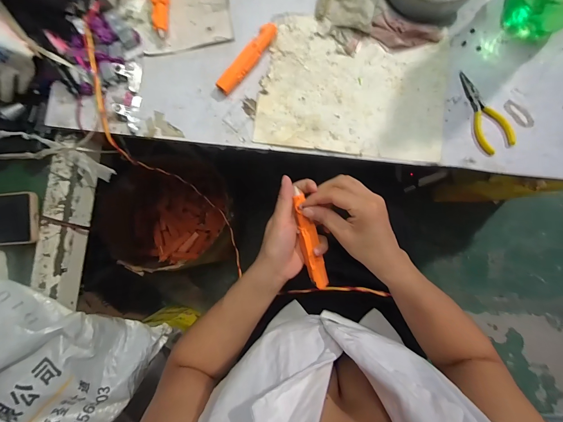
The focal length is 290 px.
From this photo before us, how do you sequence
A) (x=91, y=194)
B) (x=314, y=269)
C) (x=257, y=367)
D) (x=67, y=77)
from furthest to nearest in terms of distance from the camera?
1. (x=91, y=194)
2. (x=67, y=77)
3. (x=314, y=269)
4. (x=257, y=367)

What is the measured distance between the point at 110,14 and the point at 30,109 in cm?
19.5

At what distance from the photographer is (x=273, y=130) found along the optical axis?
42.6 centimetres

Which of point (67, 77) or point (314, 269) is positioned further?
point (67, 77)

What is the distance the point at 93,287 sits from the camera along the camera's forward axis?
0.880 metres

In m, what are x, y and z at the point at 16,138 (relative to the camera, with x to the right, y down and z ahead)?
(-0.409, -0.112, 0.447)

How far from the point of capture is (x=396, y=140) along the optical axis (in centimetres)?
42.4

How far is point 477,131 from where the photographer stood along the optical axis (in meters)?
0.420

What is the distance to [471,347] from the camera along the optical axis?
338mm

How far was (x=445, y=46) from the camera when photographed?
434mm

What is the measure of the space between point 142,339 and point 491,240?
1109 mm

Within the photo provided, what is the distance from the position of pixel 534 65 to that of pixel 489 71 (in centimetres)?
7.5

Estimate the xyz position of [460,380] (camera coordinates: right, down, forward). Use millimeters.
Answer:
(208, 197, 335)

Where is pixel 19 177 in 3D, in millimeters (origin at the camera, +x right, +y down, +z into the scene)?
(-412, -53, 455)

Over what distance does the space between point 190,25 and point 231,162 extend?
0.522 metres

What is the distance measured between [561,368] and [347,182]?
1192 mm

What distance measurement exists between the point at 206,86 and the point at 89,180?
0.244 metres

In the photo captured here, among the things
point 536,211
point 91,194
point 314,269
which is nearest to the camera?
point 314,269

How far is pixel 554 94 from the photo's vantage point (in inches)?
16.64

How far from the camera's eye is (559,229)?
1013 mm

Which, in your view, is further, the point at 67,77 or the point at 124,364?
the point at 124,364

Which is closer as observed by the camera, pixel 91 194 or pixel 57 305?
pixel 57 305

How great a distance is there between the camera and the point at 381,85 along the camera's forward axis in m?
0.432
